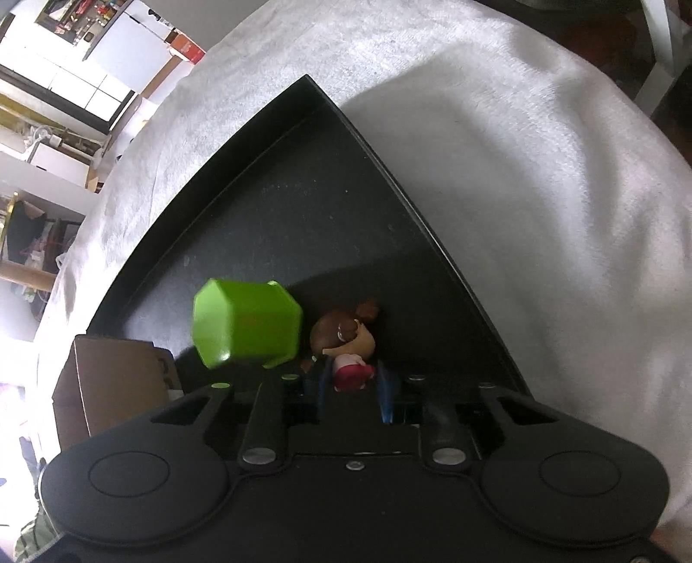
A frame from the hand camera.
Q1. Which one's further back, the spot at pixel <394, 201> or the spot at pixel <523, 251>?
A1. spot at pixel <394, 201>

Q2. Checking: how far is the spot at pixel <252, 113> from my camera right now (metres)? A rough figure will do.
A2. 0.29

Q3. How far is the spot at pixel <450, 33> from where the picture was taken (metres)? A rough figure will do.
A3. 0.19

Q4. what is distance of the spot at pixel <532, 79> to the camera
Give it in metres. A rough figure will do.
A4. 0.15

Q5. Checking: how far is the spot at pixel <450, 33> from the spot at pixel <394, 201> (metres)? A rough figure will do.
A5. 0.16

